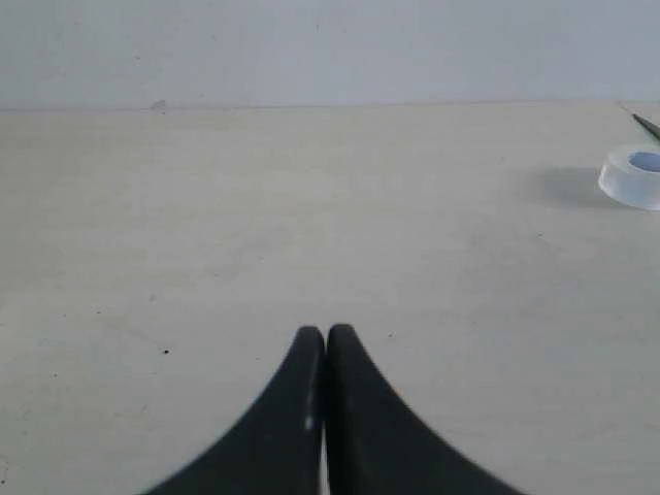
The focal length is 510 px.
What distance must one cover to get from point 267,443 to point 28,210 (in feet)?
1.612

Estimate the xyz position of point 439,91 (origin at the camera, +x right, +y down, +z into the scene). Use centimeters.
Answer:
(14.8, -17.9, 67.8)

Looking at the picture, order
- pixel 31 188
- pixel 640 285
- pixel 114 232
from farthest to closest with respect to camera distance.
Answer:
pixel 31 188 > pixel 114 232 > pixel 640 285

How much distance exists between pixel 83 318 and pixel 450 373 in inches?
9.97

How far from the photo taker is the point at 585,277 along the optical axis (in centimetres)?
39.1

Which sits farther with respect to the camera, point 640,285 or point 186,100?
point 186,100

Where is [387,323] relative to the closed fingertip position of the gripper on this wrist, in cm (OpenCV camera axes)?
(4.1, 3.6, 23.2)

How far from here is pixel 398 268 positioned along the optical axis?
0.402 metres

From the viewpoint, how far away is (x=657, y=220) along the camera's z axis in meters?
0.456

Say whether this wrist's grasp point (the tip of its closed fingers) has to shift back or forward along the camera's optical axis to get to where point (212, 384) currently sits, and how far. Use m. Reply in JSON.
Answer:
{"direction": "forward", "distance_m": 0.192}

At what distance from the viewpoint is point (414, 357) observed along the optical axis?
12.88 inches

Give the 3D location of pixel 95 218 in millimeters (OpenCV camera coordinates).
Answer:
(-212, -7, 466)

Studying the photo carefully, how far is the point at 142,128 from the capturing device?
2.072 ft

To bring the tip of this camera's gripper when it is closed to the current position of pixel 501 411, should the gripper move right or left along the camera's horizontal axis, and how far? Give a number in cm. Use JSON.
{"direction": "right", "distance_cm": 10.0}

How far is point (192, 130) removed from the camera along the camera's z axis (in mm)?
627

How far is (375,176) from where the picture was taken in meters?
0.525

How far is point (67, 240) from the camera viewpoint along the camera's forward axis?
43.8 centimetres

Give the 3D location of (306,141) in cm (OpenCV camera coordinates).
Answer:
(-2.5, -9.9, 59.6)

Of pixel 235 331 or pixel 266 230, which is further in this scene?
pixel 266 230

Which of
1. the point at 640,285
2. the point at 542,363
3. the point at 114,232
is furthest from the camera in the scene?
the point at 114,232

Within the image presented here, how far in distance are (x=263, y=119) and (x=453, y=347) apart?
42.1 centimetres

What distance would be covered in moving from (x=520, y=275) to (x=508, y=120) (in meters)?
0.312

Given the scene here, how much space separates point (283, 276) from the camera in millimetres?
395

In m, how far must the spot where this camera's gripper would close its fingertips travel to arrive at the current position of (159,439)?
0.206

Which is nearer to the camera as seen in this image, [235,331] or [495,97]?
[235,331]

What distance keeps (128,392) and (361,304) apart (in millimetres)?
162

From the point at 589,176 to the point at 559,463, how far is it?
1.117ft
